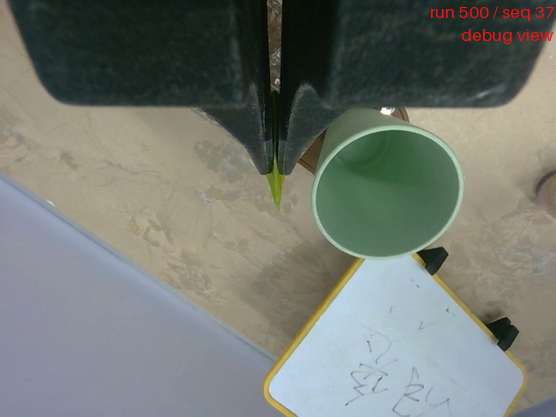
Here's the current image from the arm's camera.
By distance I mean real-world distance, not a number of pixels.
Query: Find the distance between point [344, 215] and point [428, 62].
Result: around 0.217 m
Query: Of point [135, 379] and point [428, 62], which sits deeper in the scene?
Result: point [135, 379]
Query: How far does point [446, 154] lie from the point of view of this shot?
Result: around 0.188 m
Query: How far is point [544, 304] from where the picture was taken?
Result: around 0.410 m
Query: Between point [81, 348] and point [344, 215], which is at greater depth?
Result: point [81, 348]
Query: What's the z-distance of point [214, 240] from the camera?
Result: around 0.413 m
